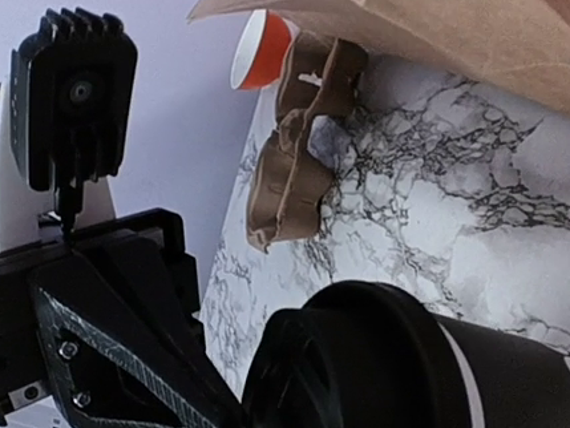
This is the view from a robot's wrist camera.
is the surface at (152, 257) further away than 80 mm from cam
yes
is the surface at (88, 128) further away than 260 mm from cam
no
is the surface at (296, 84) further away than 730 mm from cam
no
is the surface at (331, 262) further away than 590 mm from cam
no
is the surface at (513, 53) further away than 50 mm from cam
yes
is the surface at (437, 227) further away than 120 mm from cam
yes
